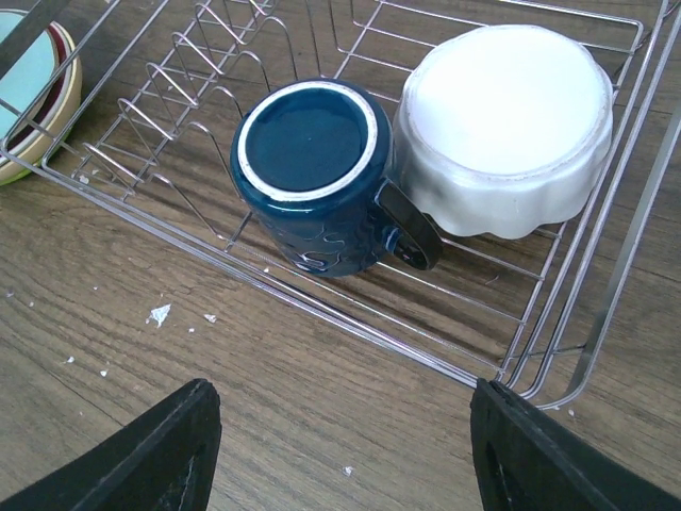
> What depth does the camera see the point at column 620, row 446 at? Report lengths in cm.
I'd say 22.7cm.
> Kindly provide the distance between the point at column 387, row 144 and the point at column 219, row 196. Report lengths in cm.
My estimate is 18.8cm.
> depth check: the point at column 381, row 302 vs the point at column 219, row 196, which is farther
I'd go with the point at column 219, row 196.
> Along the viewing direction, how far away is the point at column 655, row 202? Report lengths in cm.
About 27.1cm.
